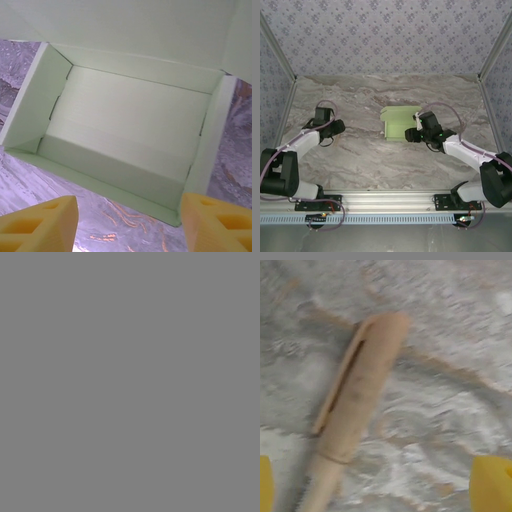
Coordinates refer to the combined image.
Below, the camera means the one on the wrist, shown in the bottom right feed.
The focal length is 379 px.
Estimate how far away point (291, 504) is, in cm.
13.8
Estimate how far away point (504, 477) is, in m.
0.076
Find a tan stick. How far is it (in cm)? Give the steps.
Position in the image: (351, 401)
Endpoints: (314, 427), (357, 446)
Size in the image = √((357 − 314)² + (446 − 427)²) = 47 px
Physical size ≈ 1.7 cm
Depth = focal length × physical size / size in the image = 379 × 1.7 / 47 = 13.7 cm
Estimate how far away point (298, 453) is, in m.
0.140
